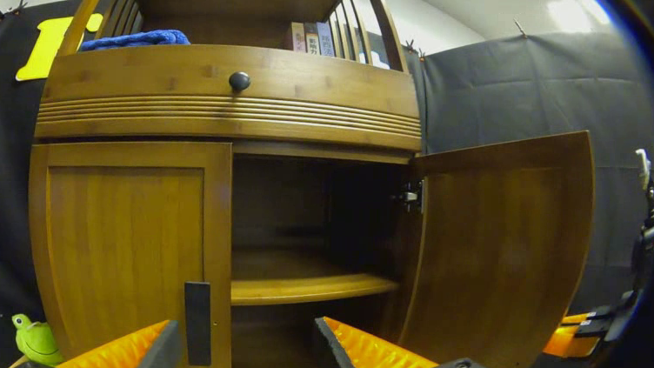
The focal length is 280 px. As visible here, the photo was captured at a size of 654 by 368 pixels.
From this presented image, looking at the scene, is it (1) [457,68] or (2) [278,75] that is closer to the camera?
(2) [278,75]

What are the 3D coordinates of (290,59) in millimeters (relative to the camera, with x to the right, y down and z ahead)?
(-32, -155, 277)

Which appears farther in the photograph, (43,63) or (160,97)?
(43,63)

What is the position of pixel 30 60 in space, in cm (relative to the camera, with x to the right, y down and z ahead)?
(-86.6, -47.9, 40.2)

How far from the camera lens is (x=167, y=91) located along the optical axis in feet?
0.737

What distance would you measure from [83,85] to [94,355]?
28.0 cm

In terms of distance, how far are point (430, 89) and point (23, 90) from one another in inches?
59.76

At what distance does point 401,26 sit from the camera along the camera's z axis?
1199mm

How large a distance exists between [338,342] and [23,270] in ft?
2.977

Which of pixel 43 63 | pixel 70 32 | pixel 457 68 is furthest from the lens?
pixel 457 68

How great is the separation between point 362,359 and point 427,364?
29 mm

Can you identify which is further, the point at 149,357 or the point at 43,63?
the point at 43,63

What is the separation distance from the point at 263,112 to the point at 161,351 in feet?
0.803

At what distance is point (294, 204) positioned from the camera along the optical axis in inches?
24.98

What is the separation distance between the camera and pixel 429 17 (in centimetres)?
132.2

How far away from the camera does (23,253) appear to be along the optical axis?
400 millimetres

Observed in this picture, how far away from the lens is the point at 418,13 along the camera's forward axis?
128.5 cm

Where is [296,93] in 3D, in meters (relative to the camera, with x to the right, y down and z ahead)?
(-0.028, -0.108, 0.280)

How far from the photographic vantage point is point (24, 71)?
395mm

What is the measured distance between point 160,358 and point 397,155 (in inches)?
13.26

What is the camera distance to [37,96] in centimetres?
43.4

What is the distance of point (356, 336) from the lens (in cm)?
12.0

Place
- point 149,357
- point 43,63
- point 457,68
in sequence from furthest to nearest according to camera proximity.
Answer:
point 457,68, point 43,63, point 149,357
